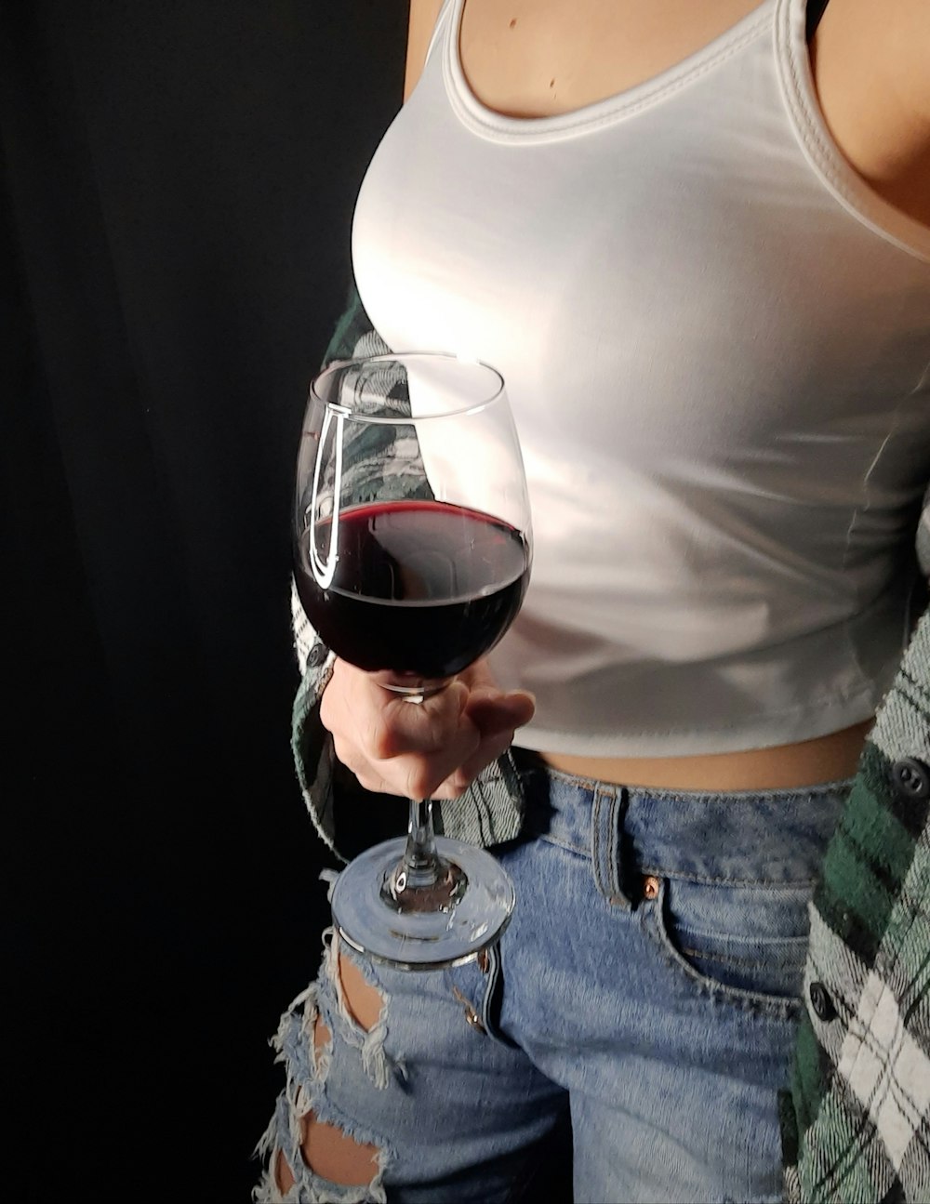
**What distance is the belt loop at pixel (608, 843) from the camera at? Roughly is fine.**
622 mm.

**Let's figure out how wide the belt loop at pixel (608, 843) is. Roughly is fine.**
13 mm.

**Is the wine glass at pixel (415, 603) more than 100 mm in width?**
No.

**How long is the belt loop at pixel (608, 843), measured along its longest visible side? Roughly is fine.**
50 mm.

**Give an estimate of the distance between the belt loop at pixel (608, 843) and the wine glass at pixel (415, 603). Roughly is fine.**
160 mm.

**Range to the wine glass at pixel (415, 603)? Roughly is fine.**
523 mm.

**Check the length of the wine glass at pixel (415, 603). Roughly is fine.**
219 mm.

